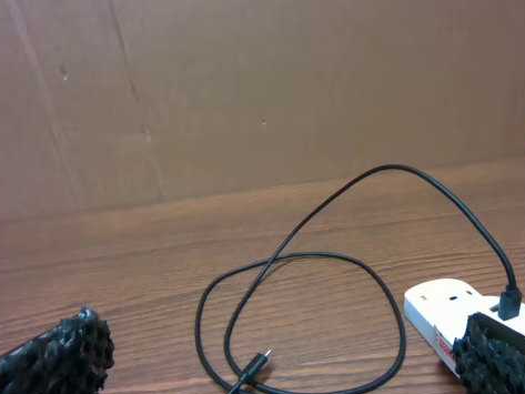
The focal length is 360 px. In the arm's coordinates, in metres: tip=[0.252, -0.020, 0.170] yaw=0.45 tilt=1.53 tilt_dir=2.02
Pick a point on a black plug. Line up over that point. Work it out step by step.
Black plug: at (511, 295)
Where the gripper would land: below the image
Gap right in the image ≈ 0.136 m
Gap up in the image ≈ 0.114 m
Image right, in the arm's axes = (cos(yaw), sin(yaw)) = (cos(0.45), sin(0.45)) = (0.900, 0.435)
Image up, in the arm's axes = (-sin(yaw), cos(yaw)) = (-0.435, 0.900)
Move = gap right × image right + gap up × image up = 0.136 × (0.900, 0.435) + 0.114 × (-0.435, 0.900) = (0.073, 0.162) m
Target = tip + move = (0.252, -0.020) + (0.073, 0.162) = (0.325, 0.142) m
Length of the move = √(0.073² + 0.162²) = 0.178 m
Already lined up (within 0.02 m)? 0.178 ≥ 0.02, so no
